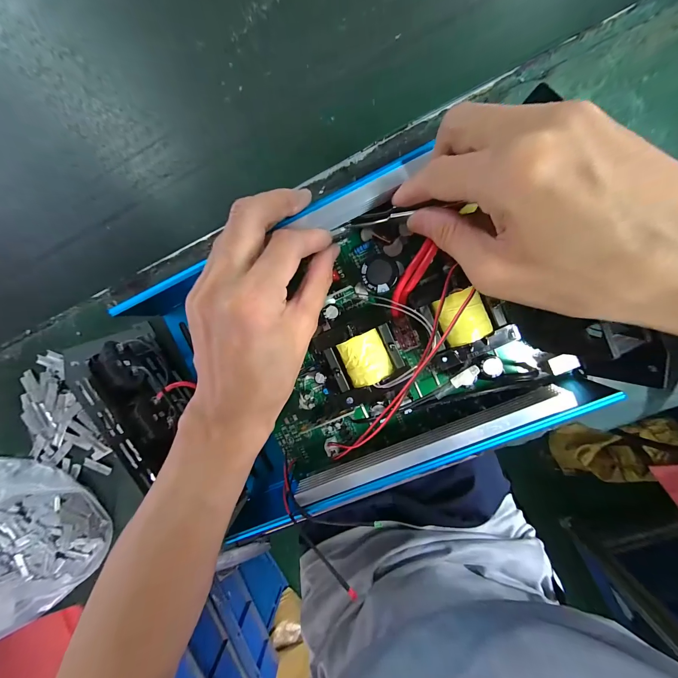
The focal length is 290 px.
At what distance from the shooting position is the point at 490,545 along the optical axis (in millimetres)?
340

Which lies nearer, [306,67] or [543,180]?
[543,180]

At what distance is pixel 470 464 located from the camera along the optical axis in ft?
1.17

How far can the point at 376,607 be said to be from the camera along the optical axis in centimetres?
32.5

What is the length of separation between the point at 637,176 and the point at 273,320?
0.490ft

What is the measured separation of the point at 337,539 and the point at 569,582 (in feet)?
3.42

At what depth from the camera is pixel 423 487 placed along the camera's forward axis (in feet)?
1.19

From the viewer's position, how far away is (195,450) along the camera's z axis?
18.1cm

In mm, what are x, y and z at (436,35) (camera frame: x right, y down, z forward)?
(79, -245, 238)

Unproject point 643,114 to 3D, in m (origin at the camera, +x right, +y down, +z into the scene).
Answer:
(0.229, -0.169, 0.221)

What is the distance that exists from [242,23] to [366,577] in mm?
580

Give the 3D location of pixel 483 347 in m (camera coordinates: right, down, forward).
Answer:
(0.096, 0.006, 0.195)

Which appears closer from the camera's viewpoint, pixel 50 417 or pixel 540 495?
pixel 50 417

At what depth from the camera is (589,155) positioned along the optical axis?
0.10m

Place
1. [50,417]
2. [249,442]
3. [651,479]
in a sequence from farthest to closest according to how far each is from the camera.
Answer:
[651,479]
[50,417]
[249,442]

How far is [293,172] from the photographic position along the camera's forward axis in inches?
10.16

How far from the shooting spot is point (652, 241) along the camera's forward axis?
10.1 cm

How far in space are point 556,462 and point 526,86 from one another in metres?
1.13

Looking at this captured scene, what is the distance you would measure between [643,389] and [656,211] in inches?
8.75

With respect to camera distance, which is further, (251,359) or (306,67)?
(306,67)

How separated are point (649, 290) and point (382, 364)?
13.3 cm

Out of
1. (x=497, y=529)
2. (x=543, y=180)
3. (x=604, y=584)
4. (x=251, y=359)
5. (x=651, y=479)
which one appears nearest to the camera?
(x=543, y=180)

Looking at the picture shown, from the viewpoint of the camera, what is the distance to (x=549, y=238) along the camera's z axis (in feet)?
0.37
